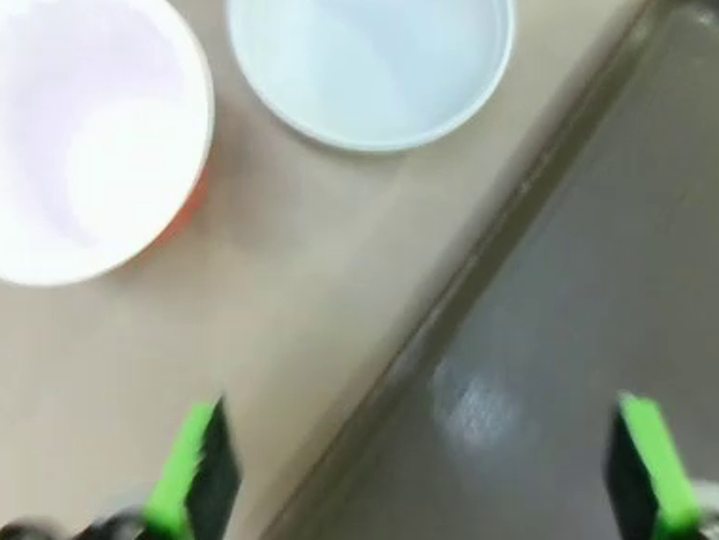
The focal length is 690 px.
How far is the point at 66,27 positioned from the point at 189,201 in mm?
109

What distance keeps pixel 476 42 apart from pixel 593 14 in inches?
3.02

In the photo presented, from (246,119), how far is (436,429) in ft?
0.533

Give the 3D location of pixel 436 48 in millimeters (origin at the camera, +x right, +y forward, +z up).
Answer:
(35, 299, 101)

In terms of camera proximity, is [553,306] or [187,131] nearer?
[187,131]

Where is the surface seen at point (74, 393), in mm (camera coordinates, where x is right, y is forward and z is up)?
(-131, 294, -58)

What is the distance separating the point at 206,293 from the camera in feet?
0.976

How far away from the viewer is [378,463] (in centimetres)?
29.9

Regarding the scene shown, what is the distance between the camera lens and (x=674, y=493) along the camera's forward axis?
99 millimetres

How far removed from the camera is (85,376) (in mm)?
294

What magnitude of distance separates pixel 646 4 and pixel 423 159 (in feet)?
0.431

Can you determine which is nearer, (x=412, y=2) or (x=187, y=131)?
(x=187, y=131)

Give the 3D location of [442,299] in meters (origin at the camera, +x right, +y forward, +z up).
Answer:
(0.033, 0.275, -0.012)

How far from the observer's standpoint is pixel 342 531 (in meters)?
0.299

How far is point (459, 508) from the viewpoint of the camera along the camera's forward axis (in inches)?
11.85

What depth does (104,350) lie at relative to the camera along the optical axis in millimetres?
295

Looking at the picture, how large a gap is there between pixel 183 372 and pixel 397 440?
0.099 m

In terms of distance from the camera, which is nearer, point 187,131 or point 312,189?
point 187,131

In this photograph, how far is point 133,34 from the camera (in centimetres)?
19.8

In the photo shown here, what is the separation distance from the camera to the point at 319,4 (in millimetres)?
297

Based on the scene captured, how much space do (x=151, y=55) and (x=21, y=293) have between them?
0.503 ft
